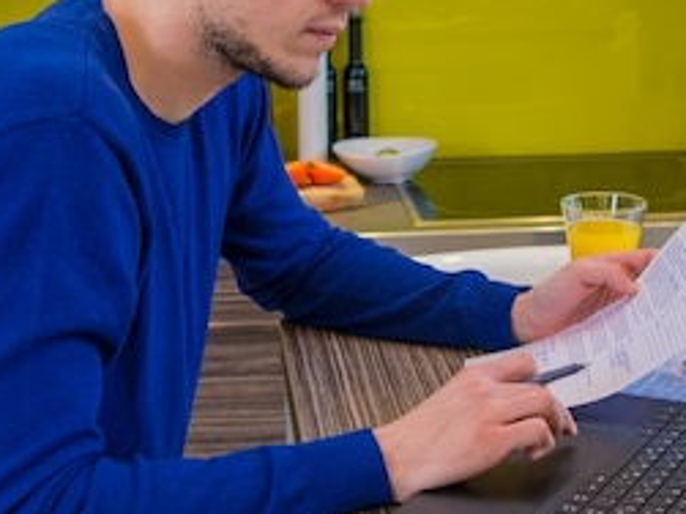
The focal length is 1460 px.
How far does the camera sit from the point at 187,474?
1.17 metres

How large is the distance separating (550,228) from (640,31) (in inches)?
29.6

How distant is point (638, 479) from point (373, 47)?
2026 millimetres

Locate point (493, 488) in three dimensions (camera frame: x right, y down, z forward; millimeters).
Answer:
(121, 185, 1182)

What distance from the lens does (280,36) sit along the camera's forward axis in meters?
1.33

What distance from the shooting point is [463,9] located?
10.2ft

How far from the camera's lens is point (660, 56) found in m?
3.14

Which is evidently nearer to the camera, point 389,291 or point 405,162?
point 389,291

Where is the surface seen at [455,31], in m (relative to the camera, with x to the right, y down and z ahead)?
(0.24, -0.48, 3.11)

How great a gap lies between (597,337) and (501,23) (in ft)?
5.78

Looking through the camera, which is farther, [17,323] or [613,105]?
[613,105]

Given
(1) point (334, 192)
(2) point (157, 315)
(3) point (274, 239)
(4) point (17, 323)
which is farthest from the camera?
(1) point (334, 192)

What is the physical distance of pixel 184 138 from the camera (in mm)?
1436

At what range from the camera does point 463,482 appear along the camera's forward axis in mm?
1191

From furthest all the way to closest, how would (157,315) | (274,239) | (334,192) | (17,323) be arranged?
(334,192) > (274,239) > (157,315) > (17,323)

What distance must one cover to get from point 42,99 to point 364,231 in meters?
1.42

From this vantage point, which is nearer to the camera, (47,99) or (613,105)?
(47,99)

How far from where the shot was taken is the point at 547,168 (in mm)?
3097

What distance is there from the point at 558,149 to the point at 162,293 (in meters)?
1.94

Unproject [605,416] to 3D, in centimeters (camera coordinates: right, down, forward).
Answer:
(24, 15, 133)

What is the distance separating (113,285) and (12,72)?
0.20 metres

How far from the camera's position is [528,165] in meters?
3.12

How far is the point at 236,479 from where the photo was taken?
116 centimetres
